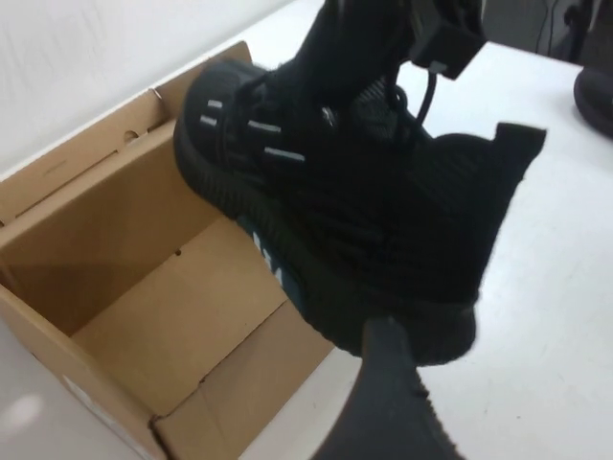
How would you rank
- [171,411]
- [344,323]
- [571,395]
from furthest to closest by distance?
[571,395] > [171,411] > [344,323]

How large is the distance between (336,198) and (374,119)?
0.147 feet

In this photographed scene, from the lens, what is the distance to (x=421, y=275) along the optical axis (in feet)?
0.818

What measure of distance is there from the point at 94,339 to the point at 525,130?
43.8 cm

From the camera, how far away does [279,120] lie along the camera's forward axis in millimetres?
287

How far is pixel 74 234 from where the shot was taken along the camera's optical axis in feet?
1.642

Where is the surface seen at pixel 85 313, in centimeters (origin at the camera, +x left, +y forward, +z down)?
(20.0, 53.9, 6.5)

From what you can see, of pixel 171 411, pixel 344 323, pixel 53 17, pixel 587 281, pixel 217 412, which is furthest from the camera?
pixel 53 17

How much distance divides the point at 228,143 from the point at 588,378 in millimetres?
356

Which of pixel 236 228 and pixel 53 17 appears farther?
pixel 53 17

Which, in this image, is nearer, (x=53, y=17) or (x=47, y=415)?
(x=47, y=415)

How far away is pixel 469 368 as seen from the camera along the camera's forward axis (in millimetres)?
486

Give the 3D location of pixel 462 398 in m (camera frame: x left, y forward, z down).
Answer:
(-0.127, 0.468, 0.124)

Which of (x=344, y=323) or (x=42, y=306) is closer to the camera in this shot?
(x=344, y=323)

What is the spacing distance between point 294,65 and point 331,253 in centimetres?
9.4

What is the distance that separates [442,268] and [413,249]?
1.5 cm

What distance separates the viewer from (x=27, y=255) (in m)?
0.474

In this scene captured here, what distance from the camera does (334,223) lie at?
0.265 metres

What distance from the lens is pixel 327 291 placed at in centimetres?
26.4

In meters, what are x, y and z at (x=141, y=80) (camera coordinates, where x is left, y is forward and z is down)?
(0.231, 0.834, -0.233)

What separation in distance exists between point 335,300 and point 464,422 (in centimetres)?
25.0

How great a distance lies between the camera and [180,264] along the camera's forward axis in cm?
59.1

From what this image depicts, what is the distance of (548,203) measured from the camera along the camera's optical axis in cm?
61.2
